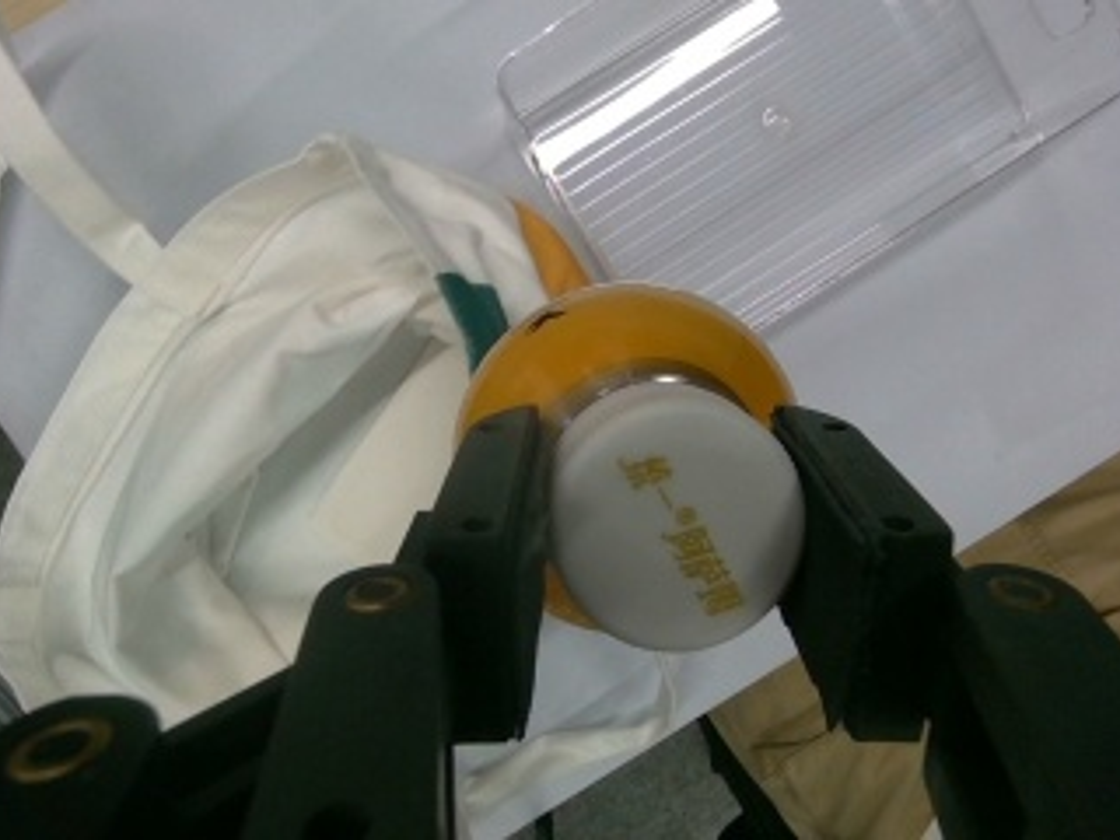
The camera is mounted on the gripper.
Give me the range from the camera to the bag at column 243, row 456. 32.2 centimetres
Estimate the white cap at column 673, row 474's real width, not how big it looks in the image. 2.9 centimetres
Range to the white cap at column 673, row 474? 8.8 centimetres
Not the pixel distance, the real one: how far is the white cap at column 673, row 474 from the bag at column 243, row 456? 28.1 centimetres
